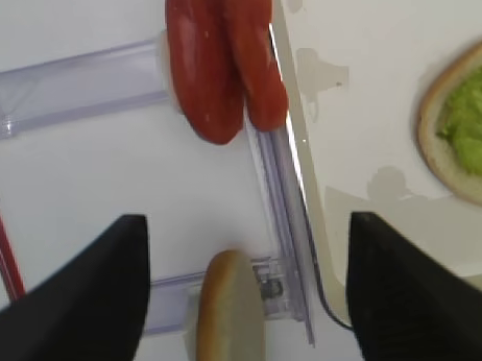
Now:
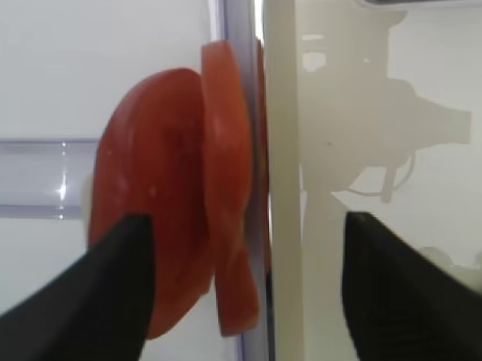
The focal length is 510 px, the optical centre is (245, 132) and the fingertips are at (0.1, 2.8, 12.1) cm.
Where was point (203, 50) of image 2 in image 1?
out of view
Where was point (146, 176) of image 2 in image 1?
[203, 21]
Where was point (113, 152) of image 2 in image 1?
[177, 8]
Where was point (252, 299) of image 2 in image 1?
[284, 97]
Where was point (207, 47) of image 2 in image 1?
out of view
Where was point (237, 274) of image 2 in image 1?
[271, 77]
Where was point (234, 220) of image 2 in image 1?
[265, 37]
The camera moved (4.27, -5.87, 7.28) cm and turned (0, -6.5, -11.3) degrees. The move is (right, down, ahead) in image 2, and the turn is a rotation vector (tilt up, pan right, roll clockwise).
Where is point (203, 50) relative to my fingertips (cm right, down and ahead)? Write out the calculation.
Match in image 1: out of view, so can't triangulate
Estimated depth ≈ 14.9 cm
Right of the camera = (x - centre x) × depth / focal length = (203 - 245) × 14.9 / 510 = -1.2 cm
Down from the camera = (y - centre y) × depth / focal length = (50 - 132) × 14.9 / 510 = -2.4 cm
Offset = (right, down, depth) - fingertips = (-1.2, -2.4, 14.9) - (0.1, 2.8, 12.1) = (-1.3, -5.2, 2.8) cm
If I closed now, would that point be between the fingertips? no
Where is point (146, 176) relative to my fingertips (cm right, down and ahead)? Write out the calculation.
Match in image 1: (203, 21)
Lens distortion: small
Corrected for the turn = (203, 21) rotated by (0, 6.5, 11.3) degrees = (283, 21)
Parallax in y = 21 - 176 = -155 px
Pixels from centre = 21 - 132 = -111 px
Depth = (focal length × move down - pixels from centre × move ahead) / parallax = (510 × (-5.87) - (-111) × 7.28) / (-155) = (-2993.7 - (-808.08)) / (-155) = -2185.62 / (-155) = 14.1 cm
Right of the camera = (x - centre x) × depth / focal length = (146 - 245) × 14.1 / 510 = -2.7 cm
Down from the camera = (y - centre y) × depth / focal length = (176 - 132) × 14.1 / 510 = 1.2 cm
Offset = (right, down, depth) - fingertips = (-2.7, 1.2, 14.1) - (0.1, 2.8, 12.1) = (-2.8, -1.6, 2.0) cm
If I closed now, would that point be between the fingertips? no
